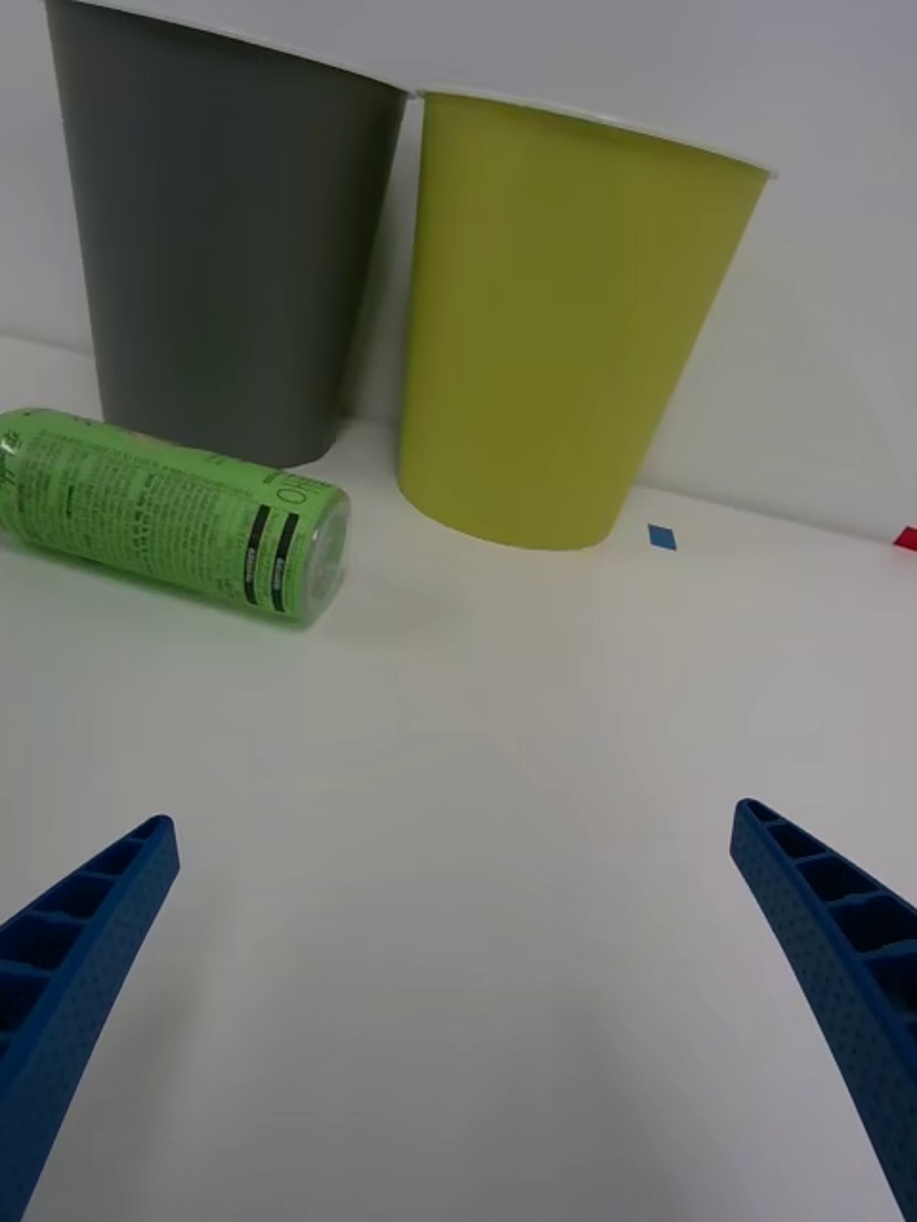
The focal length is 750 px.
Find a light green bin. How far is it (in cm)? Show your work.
Position in the image: (566, 316)
Edges: (495, 540), (599, 125)
Span in pixels = √((599 - 495)² + (540 - 125)²) = 428 px
True span ≈ 22.6 cm
Depth = focal length · true span / span in pixels = 750 · 22.6 / 428 = 39.6 cm
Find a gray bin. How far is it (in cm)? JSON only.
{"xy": [224, 249], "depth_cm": 40.5}
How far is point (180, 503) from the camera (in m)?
0.320
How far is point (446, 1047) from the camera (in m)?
0.199
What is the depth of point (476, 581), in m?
0.427
